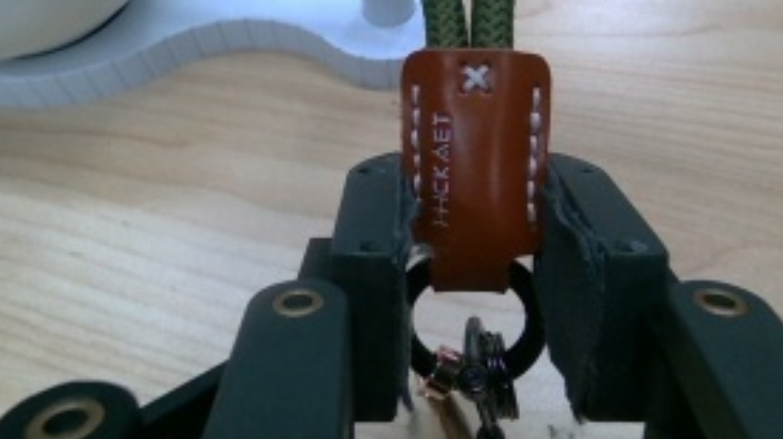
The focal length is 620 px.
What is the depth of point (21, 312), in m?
0.188
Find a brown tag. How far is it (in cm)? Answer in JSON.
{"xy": [475, 92], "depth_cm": 9.1}
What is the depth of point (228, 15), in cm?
23.4
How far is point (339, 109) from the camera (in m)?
0.226
